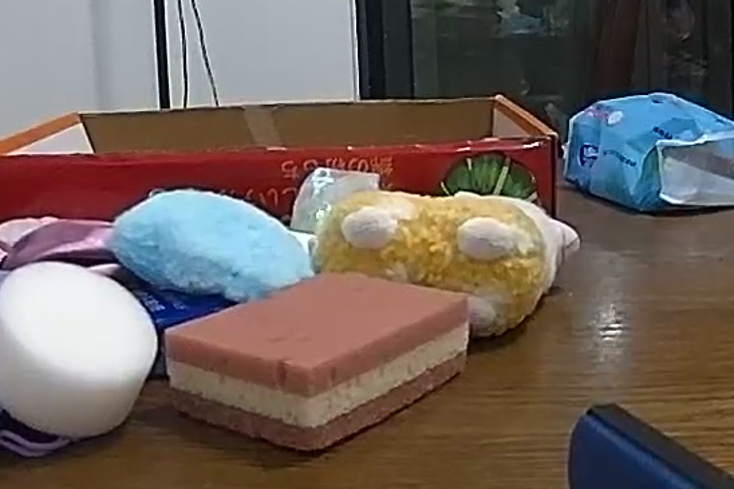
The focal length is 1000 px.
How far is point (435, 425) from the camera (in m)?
0.332
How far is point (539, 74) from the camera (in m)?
2.212
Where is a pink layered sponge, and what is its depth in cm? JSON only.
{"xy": [322, 358], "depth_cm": 32.1}
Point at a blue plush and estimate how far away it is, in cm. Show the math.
Pixel: (208, 244)
Opposite edges: (111, 226), (311, 264)
Apparent span = sqrt((311 - 111)^2 + (264 - 226)^2) = 204 px
Actual span ≈ 8.5 cm
Distance from the camera = focal length * actual span / apparent span = 1000 * 8.5 / 204 = 41.7 cm
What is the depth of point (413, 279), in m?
0.413
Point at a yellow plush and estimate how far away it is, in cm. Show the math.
Pixel: (442, 244)
Opposite edges: (311, 254), (561, 271)
Apparent span = sqrt((561 - 311)^2 + (271 - 254)^2) = 251 px
Actual span ≈ 10.9 cm
Distance from the camera = focal length * actual span / apparent span = 1000 * 10.9 / 251 = 43.4 cm
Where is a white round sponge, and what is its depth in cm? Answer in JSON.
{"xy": [67, 344], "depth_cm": 32.6}
